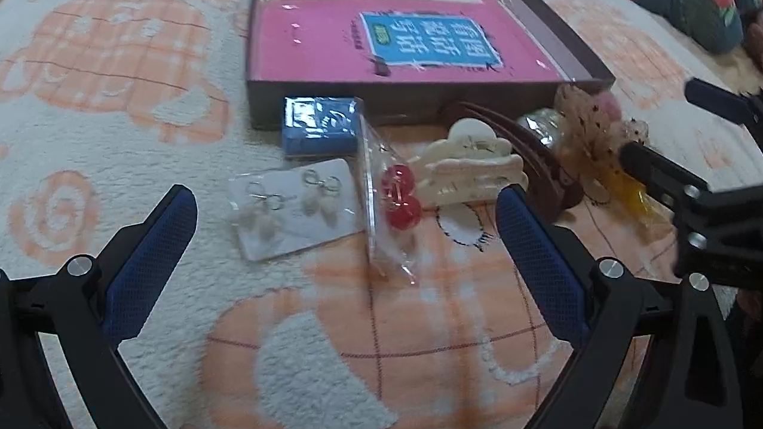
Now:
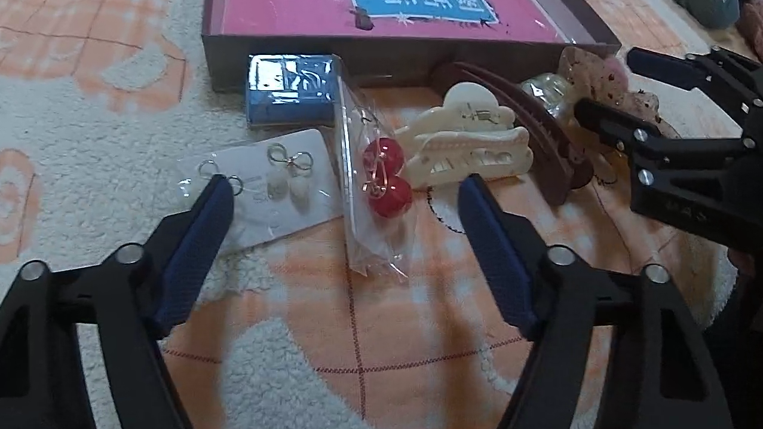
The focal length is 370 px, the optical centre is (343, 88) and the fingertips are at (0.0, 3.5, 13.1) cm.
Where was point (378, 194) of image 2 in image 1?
[394, 209]
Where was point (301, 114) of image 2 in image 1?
[330, 147]
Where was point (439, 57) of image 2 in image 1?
[448, 98]
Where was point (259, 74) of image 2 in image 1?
[294, 113]
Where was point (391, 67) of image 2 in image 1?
[406, 108]
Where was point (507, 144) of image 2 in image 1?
[503, 169]
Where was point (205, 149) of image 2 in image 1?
[249, 174]
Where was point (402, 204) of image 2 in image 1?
[413, 219]
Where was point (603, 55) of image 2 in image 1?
[596, 90]
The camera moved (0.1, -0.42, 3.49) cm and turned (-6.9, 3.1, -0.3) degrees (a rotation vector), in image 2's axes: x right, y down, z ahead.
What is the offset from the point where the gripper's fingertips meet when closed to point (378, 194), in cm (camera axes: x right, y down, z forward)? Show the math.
Match in image 1: (394, 209)
Lens distortion: too large to triangulate
Depth by eye ≈ 13.7 cm
Right of the camera = (x - centre x) * depth / focal length = (378 - 343) * 13.7 / 370 = 1.3 cm
Down from the camera = (y - centre y) * depth / focal length = (194 - 88) * 13.7 / 370 = 3.9 cm
Offset = (right, down, depth) - fingertips = (1.3, 3.9, 13.7) - (0.0, 3.5, 13.1) = (1.3, 0.4, 0.6) cm
If I closed now, would that point be between the fingertips? yes
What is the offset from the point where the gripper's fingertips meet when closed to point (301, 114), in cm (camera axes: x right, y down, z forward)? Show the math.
Match in image 1: (330, 147)
Lens distortion: small
With the camera's turn undone = (330, 147) rotated by (6.9, -3.1, 0.3) degrees = (310, 102)
Disparity in y = 102 - 114 = -12 px
Pixels from centre = 102 - 88 = 14 px
Depth = (focal length * move down - pixels from centre * move ahead) / disparity = (370 * (-0.42) - 14 * 3.49) / (-12) = (-155.4 - 48.86) / (-12) = -204.26 / (-12) = 17.0 cm
Right of the camera = (x - centre x) * depth / focal length = (301 - 343) * 17.0 / 370 = -1.9 cm
Down from the camera = (y - centre y) * depth / focal length = (114 - 88) * 17.0 / 370 = 1.2 cm
Offset = (right, down, depth) - fingertips = (-1.9, 1.2, 17.0) - (0.0, 3.5, 13.1) = (-1.9, -2.3, 3.9) cm
If I closed now, would that point be between the fingertips? no
